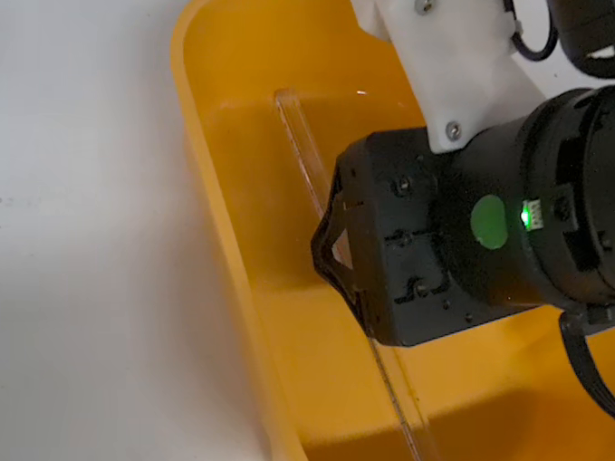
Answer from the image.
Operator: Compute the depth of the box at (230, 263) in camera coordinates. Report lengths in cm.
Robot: 22.4 cm
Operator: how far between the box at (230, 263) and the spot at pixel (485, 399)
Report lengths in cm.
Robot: 15.2 cm
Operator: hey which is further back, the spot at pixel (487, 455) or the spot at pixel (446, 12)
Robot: the spot at pixel (487, 455)
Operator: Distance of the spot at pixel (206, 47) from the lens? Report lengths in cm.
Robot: 30.6 cm
